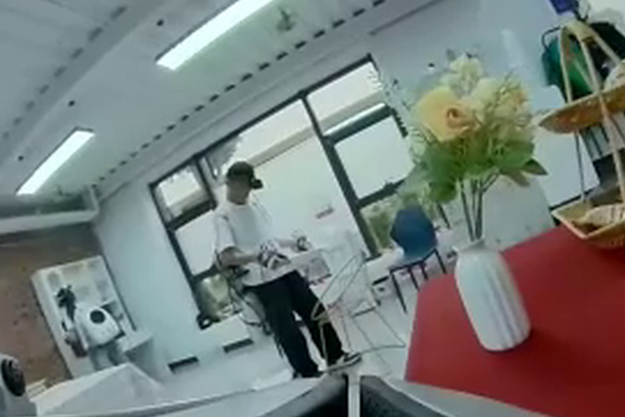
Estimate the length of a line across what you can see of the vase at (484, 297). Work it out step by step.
True size ≈ 6.0 cm
Edges: (463, 305), (515, 286)
Size in the image = √((515 - 463)² + (305 - 286)²) = 55 px
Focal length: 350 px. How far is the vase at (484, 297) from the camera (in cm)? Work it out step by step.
Distance = focal length × true size / size in the image = 350 × 6.0 / 55 = 38.2 cm
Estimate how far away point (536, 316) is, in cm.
38.8
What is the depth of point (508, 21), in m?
3.18
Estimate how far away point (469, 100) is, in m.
0.30
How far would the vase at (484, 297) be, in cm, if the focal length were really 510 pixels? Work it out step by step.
Distance = focal length × true size / size in the image = 510 × 6.0 / 55 = 55.6 cm
